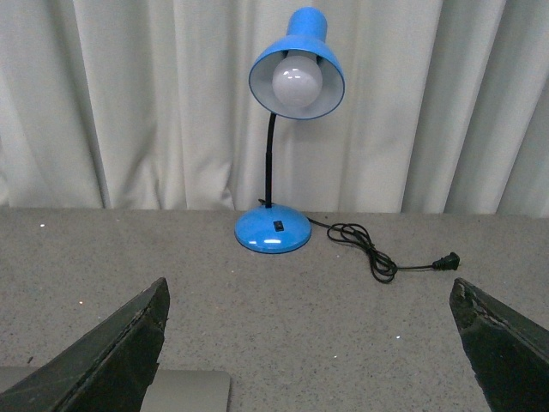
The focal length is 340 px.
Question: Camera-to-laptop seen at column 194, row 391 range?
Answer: Approximately 0.353 m.

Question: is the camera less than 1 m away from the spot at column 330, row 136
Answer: yes

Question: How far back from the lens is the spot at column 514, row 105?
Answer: The spot at column 514, row 105 sits about 0.583 m away.

